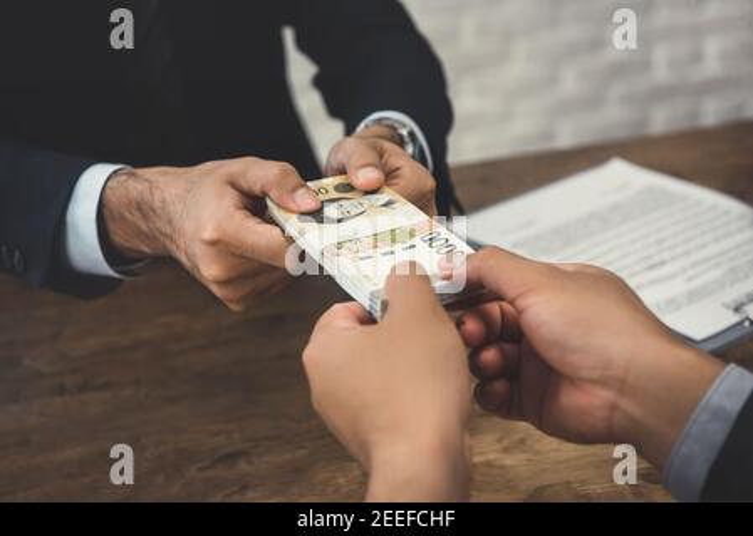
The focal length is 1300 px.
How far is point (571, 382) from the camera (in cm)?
70.9
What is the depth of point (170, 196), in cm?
85.0
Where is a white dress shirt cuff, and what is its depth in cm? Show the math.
Position in the image: (88, 223)
Edge pixels: (86, 273), (91, 166)
Size in the image = √((91 - 86)² + (273 - 166)²) = 107 px
Actual size ≈ 7.5 cm
Distance = focal length × actual size / size in the image = 1300 × 7.5 / 107 = 91.1 cm
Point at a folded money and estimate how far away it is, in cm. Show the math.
Position in the image: (371, 240)
Edge pixels: (267, 205), (463, 280)
Size in the image = √((463 - 267)² + (280 - 205)²) = 210 px
Actual size ≈ 12.0 cm
Distance = focal length × actual size / size in the image = 1300 × 12.0 / 210 = 74.3 cm
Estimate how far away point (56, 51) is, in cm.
101.1
